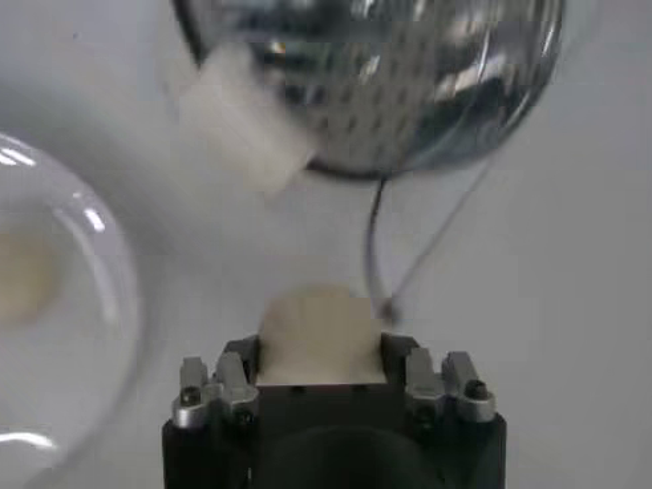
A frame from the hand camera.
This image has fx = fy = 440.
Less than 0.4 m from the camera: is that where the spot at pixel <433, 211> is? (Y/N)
N.

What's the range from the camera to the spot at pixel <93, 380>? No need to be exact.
~40 cm.

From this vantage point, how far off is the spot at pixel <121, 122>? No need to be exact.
~40 cm.

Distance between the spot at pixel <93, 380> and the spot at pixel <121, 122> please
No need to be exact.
~24 cm.

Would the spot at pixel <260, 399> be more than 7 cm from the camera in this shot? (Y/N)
Y.

